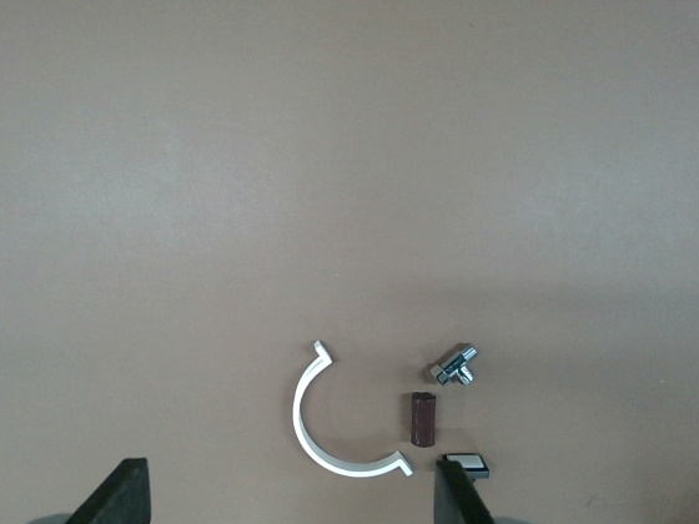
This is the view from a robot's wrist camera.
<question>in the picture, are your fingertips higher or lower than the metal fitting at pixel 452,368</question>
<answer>lower</answer>
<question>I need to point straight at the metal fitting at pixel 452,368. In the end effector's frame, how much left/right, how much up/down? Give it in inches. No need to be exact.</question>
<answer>7 inches right, 2 inches down</answer>
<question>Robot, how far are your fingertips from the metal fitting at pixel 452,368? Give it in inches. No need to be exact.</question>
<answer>18 inches</answer>
